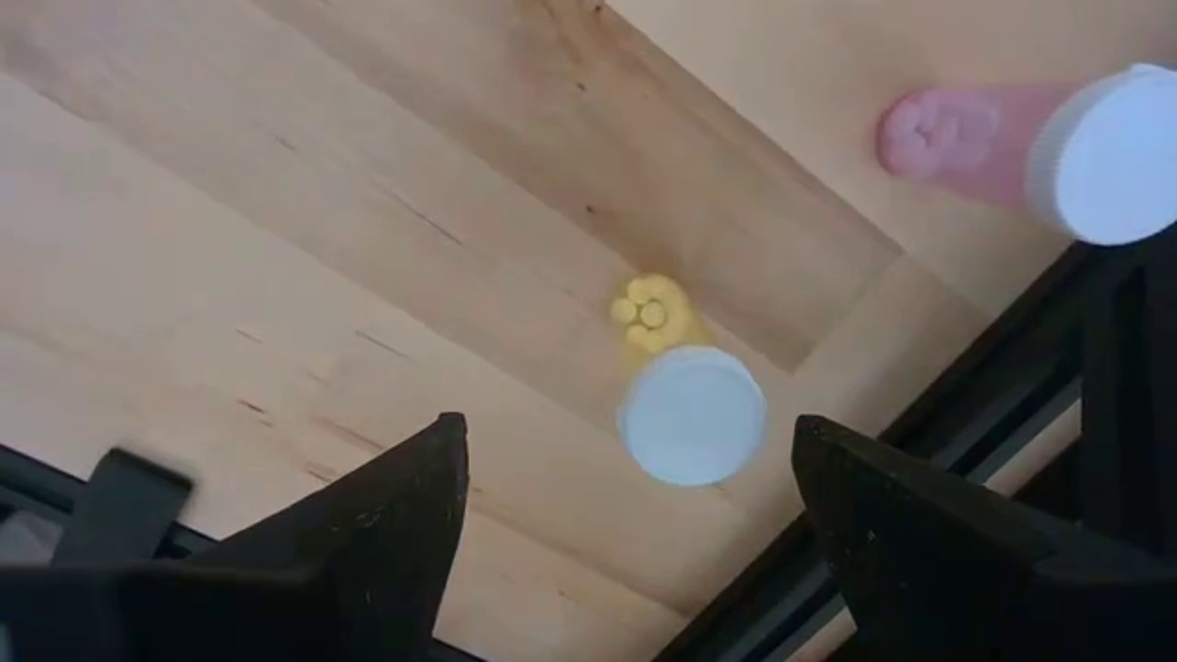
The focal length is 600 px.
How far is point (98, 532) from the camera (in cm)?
17.8
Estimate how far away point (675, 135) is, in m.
0.148
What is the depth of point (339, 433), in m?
0.176
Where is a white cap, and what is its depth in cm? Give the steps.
Location: (692, 412)
Opposite edges: (642, 467), (744, 366)
Apparent size = √((744 - 642)² + (467 - 366)²) = 144 px
True size ≈ 2.5 cm
Distance from the camera = focal length × true size / apparent size = 600 × 2.5 / 144 = 10.4 cm
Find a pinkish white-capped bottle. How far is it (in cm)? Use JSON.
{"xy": [1056, 148], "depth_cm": 9.1}
